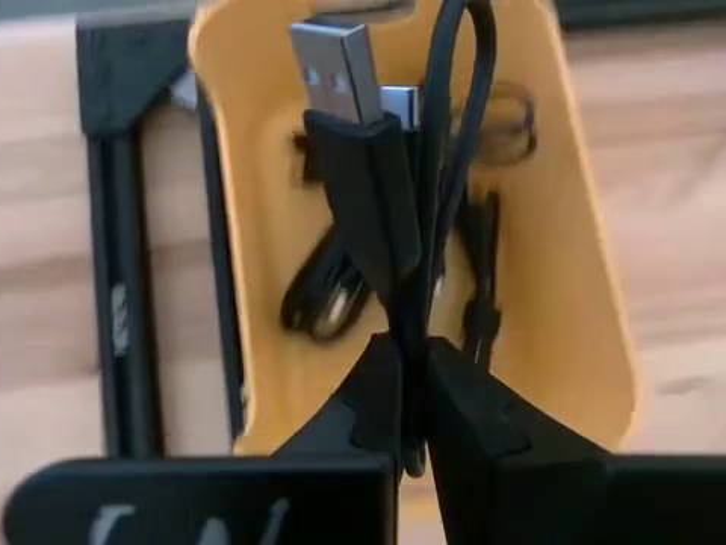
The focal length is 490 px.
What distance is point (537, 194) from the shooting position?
8.53 inches

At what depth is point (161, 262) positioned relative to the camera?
0.819 ft

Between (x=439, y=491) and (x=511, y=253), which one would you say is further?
(x=511, y=253)

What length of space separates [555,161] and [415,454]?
0.488 feet

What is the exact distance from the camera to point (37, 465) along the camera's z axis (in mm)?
230

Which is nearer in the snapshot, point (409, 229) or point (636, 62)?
point (409, 229)

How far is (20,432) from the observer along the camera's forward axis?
0.763 feet

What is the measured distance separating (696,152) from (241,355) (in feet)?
0.89

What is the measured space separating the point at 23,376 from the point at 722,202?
1.234ft

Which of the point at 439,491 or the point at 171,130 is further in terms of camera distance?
the point at 171,130

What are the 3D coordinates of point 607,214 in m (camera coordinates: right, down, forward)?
(0.132, -0.031, 0.262)

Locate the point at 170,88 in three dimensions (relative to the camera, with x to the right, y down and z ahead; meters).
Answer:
(-0.099, -0.094, 0.251)

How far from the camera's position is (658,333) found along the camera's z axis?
252mm

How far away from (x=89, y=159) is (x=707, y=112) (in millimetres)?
333

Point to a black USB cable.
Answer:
(456,137)

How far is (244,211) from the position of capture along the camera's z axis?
0.709ft

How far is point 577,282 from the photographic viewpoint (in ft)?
0.65

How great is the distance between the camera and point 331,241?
8.92 inches
